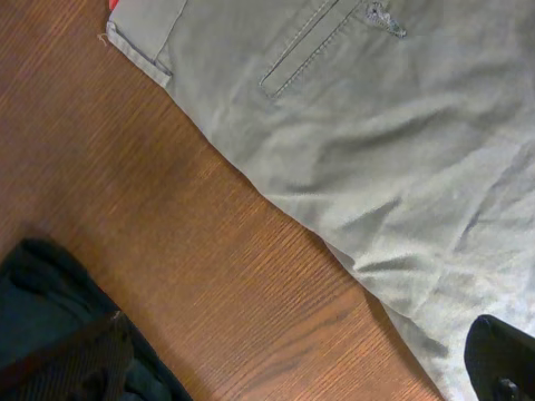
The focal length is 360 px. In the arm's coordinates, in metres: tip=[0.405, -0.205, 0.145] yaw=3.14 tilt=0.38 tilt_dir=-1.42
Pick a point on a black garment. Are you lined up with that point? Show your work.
Black garment: pixel (39, 300)
Where the gripper would land: (312, 239)
Offset right in the image ≈ -0.200 m
Offset up in the image ≈ -0.048 m
Image right, in the arm's axes = (cos(yaw), sin(yaw)) = (cos(3.14), sin(3.14)) = (-1.000, 0.002)
Image up, in the arm's axes = (-sin(yaw), cos(yaw)) = (-0.002, -1.000)
Move = offset right × image right + offset up × image up = -0.200 × (-1.000, 0.002) + (-0.048) × (-0.002, -1.000) = (0.200, 0.048) m
Goal = tip + move = (0.405, -0.205) + (0.200, 0.048) = (0.605, -0.157) m
Distance to move = √(0.200² + 0.048²) = 0.206 m
Lined up (within 0.02 m)? 0.206 ≥ 0.02, so no
